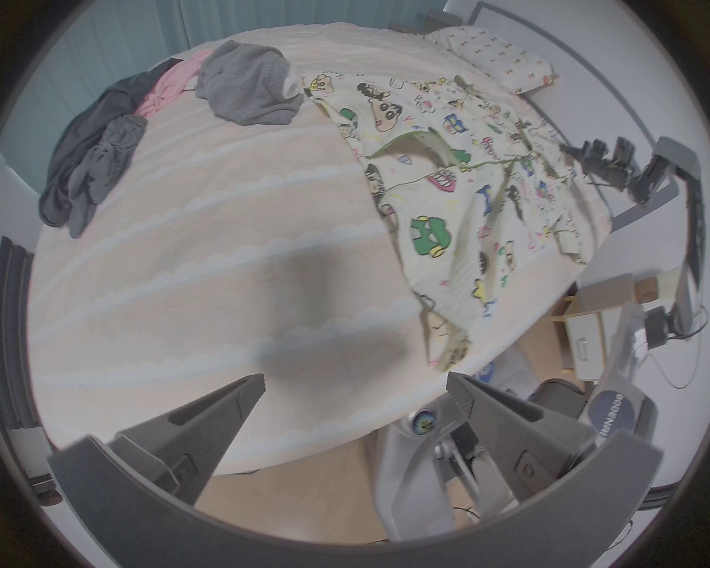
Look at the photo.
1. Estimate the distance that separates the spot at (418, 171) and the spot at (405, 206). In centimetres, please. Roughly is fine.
Roughly 6 cm.
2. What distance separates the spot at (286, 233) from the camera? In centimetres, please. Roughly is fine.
I'd estimate 16 cm.
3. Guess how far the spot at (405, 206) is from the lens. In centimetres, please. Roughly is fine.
18 cm.
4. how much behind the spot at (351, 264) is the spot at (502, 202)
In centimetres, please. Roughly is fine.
by 3 cm
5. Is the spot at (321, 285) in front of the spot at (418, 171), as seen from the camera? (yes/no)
yes
